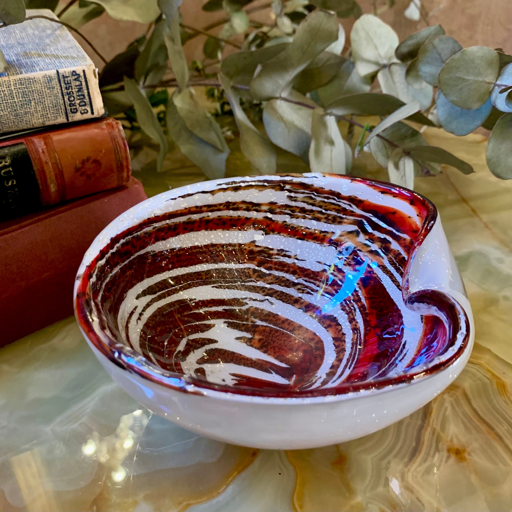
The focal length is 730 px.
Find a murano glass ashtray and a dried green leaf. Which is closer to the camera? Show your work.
Murano glass ashtray: pixel (277, 309), depth ≈ 30.9 cm
Dried green leaf: pixel (371, 107), depth ≈ 35.4 cm
Comparison: 30.9 < 35.4
Answer: murano glass ashtray
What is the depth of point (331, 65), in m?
0.374
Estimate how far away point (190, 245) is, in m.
0.311
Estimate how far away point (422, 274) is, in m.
0.274
